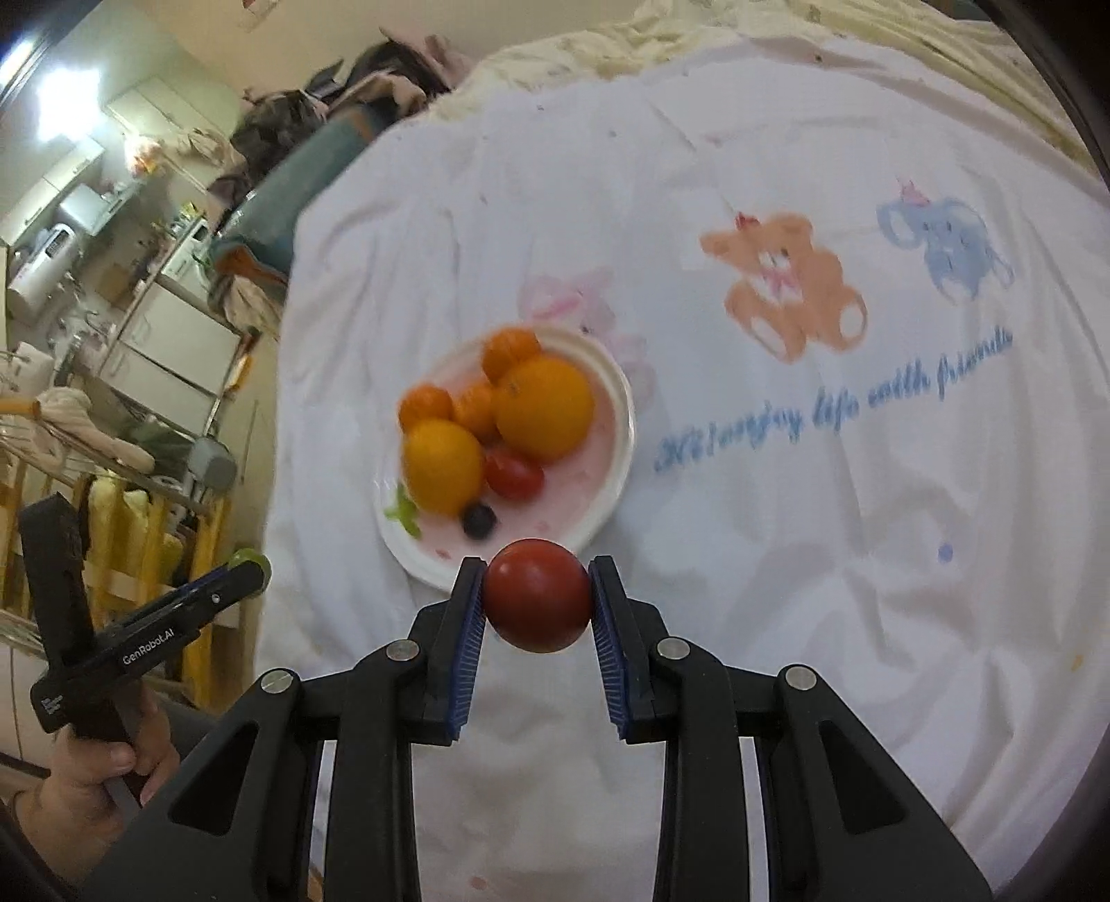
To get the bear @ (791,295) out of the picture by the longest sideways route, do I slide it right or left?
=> Left.
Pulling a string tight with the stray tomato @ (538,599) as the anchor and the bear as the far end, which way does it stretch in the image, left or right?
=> Right.
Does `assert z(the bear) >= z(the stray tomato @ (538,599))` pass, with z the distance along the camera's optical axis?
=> Yes.
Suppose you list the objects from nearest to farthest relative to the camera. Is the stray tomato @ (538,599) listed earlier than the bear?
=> Yes.
